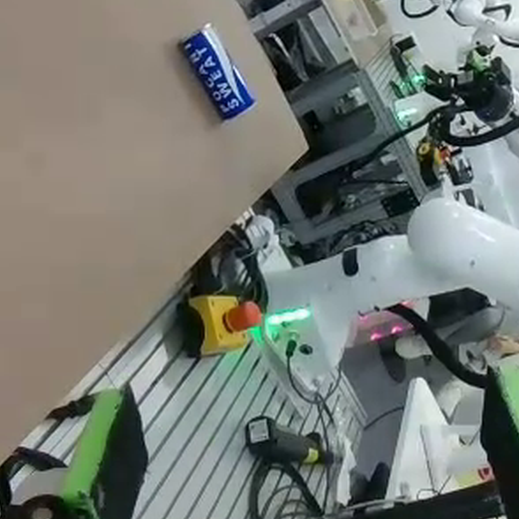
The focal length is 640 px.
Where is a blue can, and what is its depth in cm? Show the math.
Pixel: (214, 69)
Endpoints: (194, 33), (240, 113)
Apparent size = √((240 - 194)² + (113 - 33)²) = 92 px
Physical size ≈ 13.0 cm
Depth = focal length × physical size / apparent size = 640 × 13.0 / 92 = 90.4 cm
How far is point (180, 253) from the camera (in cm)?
70.3
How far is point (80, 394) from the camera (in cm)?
67.4
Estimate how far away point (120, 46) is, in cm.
73.6
